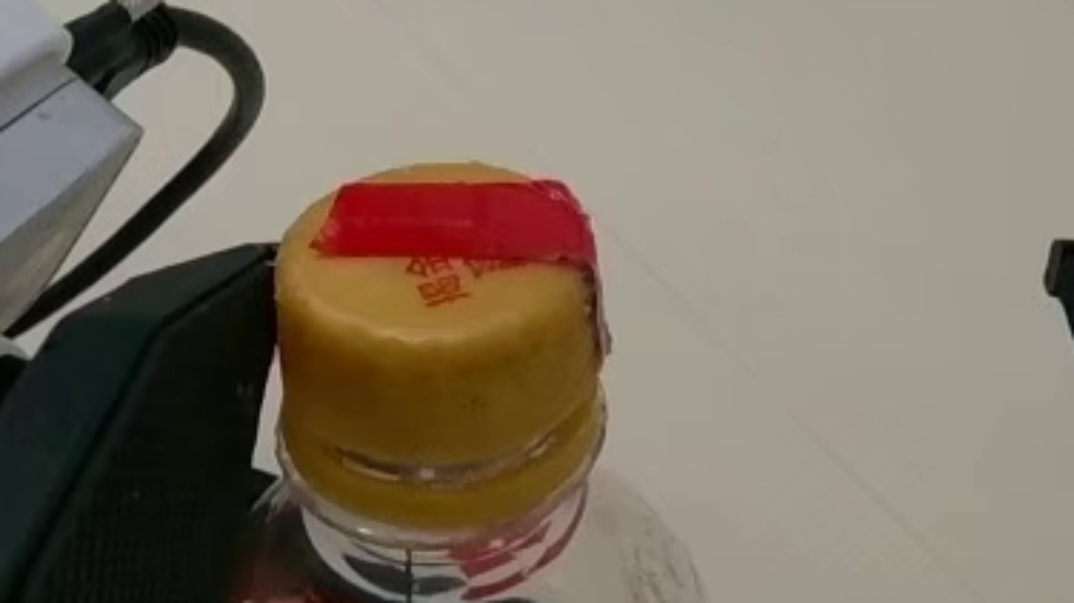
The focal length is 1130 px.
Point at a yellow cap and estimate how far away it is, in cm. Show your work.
Pixel: (444, 407)
Edge pixels: (281, 362), (598, 362)
Span in pixels = 598 - 281 = 317 px
Actual span ~ 2.6 cm
Depth = focal length * actual span / span in pixels = 1130 * 2.6 / 317 = 9.3 cm
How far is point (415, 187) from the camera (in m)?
0.100
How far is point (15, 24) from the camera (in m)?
0.115
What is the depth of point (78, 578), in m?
0.061
